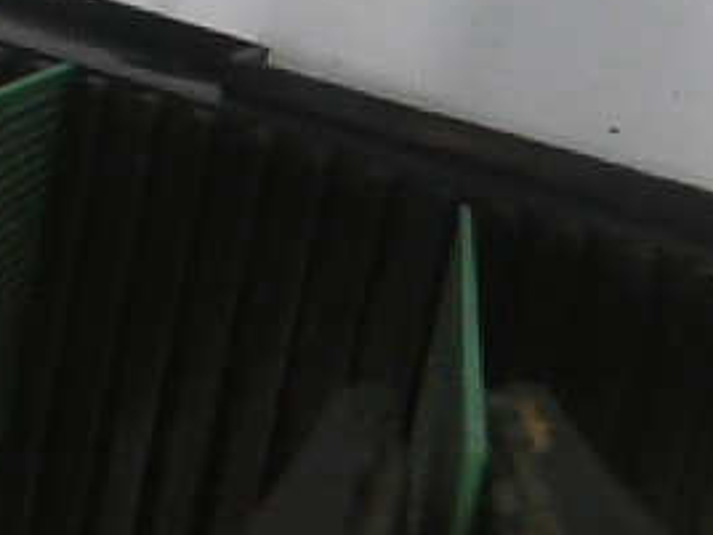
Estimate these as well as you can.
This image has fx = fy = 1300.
Prompt: I need to know: is the spot at pixel (517,214) nearer the camera than the spot at pixel (637,115) is?
A: Yes
B: No
Response: A

Prompt: If I drew a straight line from the spot at pixel (669,91) to the spot at pixel (360,150), how long would it be?
A: 4.9 centimetres
B: 22.8 centimetres
C: 2.3 centimetres
D: 10.6 centimetres
Response: A

Prompt: Is the spot at pixel (658,320) nearer the camera than the spot at pixel (669,91), or is it the reverse?
A: the spot at pixel (658,320)
B: the spot at pixel (669,91)
Response: A

Prompt: From this vantage point, how far off is the spot at pixel (347,480)?
A: 6.4 centimetres
B: 2.2 centimetres
C: 3.8 centimetres
D: 10.7 centimetres
Response: D

Prompt: For the log: distance between the spot at pixel (347,480) and the spot at pixel (482,224)?
A: 11.9 centimetres
B: 20.8 centimetres
C: 3.9 centimetres
D: 6.8 centimetres
Response: D

